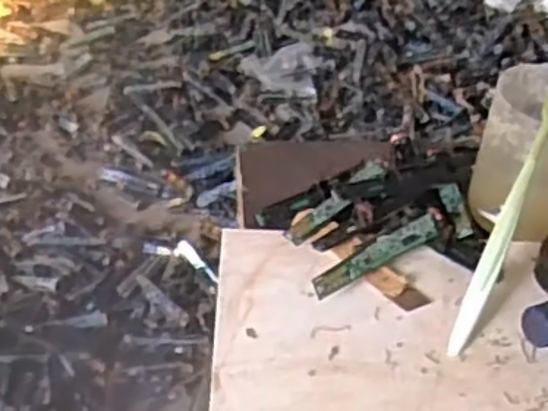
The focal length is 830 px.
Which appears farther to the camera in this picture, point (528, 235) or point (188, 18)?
point (188, 18)

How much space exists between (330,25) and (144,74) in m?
0.359

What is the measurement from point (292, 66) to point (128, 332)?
2.070ft

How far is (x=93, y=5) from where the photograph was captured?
5.149 ft

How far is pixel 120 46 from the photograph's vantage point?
1483mm

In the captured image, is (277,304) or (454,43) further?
(454,43)

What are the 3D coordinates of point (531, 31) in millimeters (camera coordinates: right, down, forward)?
(438, -296, 1438)

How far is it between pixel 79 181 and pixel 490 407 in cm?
86.3

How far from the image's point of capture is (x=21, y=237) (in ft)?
3.636

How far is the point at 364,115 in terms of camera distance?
135.3 cm

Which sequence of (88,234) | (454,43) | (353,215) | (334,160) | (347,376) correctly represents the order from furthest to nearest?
(454,43) > (88,234) > (334,160) > (353,215) > (347,376)

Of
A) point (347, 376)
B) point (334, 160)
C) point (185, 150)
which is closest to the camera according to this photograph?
point (347, 376)

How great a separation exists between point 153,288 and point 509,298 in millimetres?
609

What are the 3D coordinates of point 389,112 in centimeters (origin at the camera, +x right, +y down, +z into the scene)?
(18.5, -15.0, 134.9)

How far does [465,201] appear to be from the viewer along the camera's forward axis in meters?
0.594

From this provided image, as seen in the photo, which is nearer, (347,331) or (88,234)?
(347,331)

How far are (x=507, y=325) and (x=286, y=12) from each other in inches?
44.82

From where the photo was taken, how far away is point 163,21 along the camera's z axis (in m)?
1.536

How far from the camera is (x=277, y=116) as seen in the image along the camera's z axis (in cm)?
137.6

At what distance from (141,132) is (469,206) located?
0.787m

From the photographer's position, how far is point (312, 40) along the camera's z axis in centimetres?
149.5

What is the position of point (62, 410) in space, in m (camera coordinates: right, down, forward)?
(-0.241, 0.232, 0.939)

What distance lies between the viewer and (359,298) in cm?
52.3
